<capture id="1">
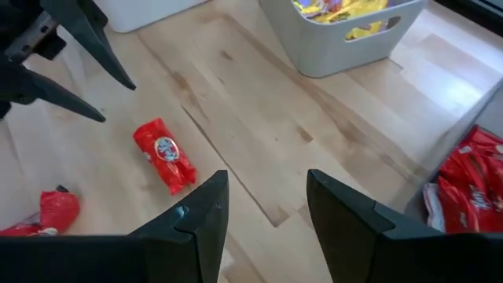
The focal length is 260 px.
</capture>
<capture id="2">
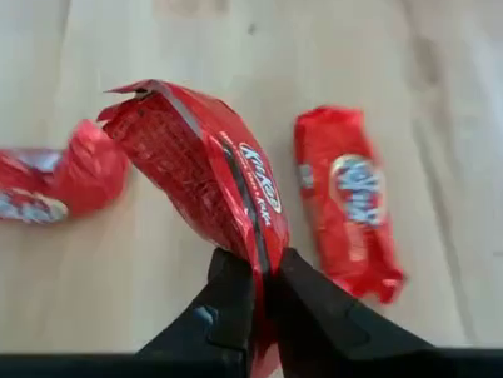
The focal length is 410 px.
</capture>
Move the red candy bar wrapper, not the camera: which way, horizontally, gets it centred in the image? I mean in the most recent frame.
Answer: Left
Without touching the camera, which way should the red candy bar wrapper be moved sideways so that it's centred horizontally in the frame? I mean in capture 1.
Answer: Right
